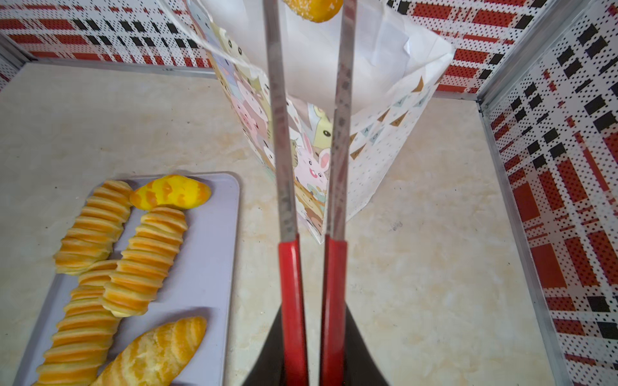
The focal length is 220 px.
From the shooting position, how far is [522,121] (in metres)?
0.45

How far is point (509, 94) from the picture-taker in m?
0.49

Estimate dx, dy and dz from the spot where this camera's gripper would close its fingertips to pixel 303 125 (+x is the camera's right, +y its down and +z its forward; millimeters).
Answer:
(-6, -90, 51)

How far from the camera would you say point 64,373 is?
24.7cm

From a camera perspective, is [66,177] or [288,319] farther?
[66,177]

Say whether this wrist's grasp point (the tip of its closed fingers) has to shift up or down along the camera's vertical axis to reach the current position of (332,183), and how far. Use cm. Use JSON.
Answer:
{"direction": "up", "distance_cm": 5.2}

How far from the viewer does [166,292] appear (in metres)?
0.33

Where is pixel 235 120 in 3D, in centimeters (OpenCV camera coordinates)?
(-17.0, -13.9, 47.3)

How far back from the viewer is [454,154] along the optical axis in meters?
0.44

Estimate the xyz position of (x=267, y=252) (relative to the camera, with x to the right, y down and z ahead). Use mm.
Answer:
(-76, 99, 358)

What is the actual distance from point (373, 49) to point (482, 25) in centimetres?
39.3

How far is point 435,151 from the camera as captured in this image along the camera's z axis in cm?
44.4

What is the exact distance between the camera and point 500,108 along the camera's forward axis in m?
0.51

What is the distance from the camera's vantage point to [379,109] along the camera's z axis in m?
0.14

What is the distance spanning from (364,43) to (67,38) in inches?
30.33

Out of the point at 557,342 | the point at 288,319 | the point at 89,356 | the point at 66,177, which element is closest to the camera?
the point at 288,319

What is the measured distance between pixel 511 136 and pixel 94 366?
0.80 metres

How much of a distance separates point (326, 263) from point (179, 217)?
0.37 m

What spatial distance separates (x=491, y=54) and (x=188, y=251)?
698mm

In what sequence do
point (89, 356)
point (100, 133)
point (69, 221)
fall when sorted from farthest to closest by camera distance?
point (100, 133) > point (69, 221) > point (89, 356)

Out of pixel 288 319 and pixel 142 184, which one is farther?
pixel 142 184

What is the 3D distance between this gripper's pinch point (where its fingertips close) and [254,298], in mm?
273

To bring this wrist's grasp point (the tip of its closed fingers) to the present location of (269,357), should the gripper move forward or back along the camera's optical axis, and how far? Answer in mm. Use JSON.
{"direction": "back", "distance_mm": 34}

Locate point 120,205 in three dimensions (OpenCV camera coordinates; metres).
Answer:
(-0.322, 0.026, 0.360)

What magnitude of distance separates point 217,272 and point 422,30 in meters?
0.38

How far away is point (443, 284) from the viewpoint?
339 mm
